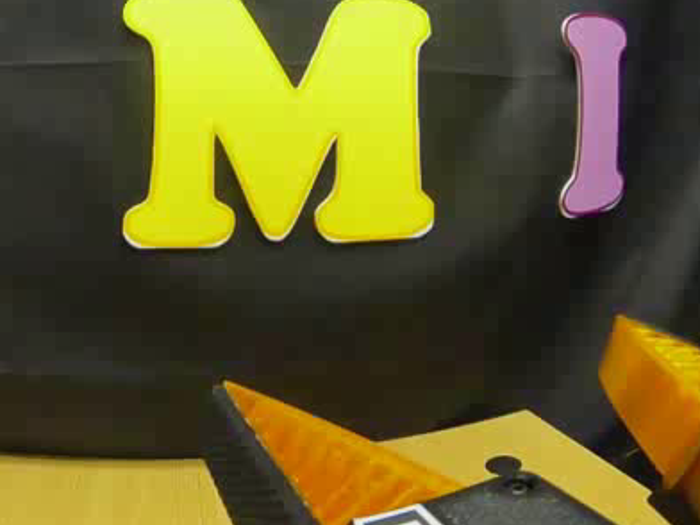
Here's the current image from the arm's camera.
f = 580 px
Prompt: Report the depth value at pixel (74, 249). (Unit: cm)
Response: 51.4 cm

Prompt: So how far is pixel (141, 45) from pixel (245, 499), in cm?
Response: 51.9 cm

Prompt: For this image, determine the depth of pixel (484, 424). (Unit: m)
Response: 0.863 m

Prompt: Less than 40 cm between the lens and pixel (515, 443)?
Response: Nope

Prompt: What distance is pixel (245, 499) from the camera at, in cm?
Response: 12.4 cm

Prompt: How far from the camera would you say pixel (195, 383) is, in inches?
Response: 24.2 in

